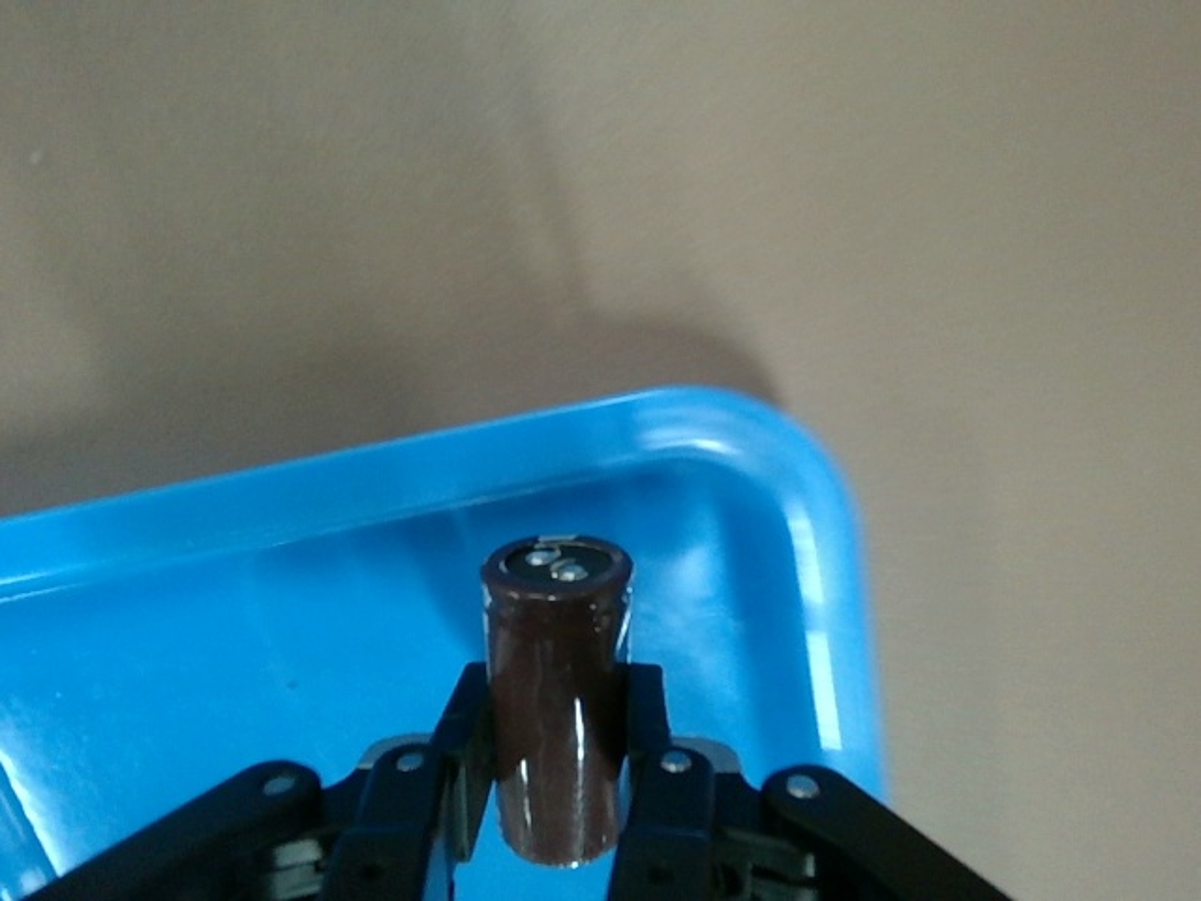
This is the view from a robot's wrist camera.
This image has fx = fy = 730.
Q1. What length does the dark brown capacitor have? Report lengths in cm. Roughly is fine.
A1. 6 cm.

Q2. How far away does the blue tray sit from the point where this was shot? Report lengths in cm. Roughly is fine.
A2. 18 cm.

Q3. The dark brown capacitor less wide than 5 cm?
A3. Yes.

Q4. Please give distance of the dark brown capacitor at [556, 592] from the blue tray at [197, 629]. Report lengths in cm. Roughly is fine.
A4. 11 cm.

